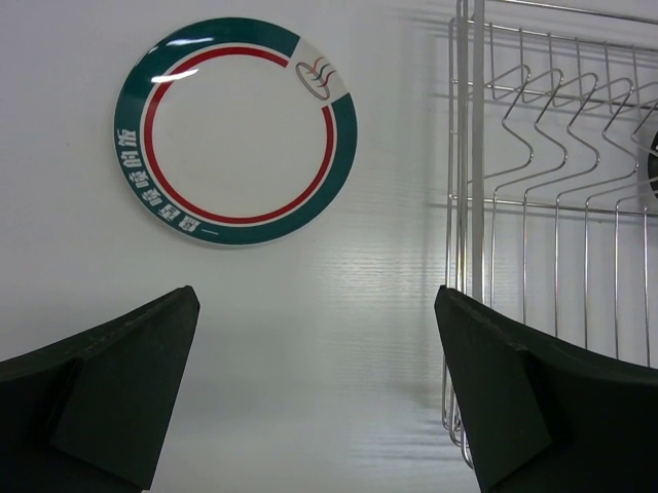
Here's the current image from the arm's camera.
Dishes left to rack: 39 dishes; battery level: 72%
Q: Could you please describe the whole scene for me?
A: The view looks down on a pale, smooth surface with a round, rimmed plate on the left and a metal wire rack on the right. Two dark gripper fingers reach in from the lower corners, and nothing is held between them.
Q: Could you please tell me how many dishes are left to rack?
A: 39 dishes
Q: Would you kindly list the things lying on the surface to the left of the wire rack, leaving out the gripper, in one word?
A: Plate
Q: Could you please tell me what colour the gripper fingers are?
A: The gripper fingers are black.
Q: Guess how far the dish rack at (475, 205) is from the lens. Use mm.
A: Roughly 373mm.
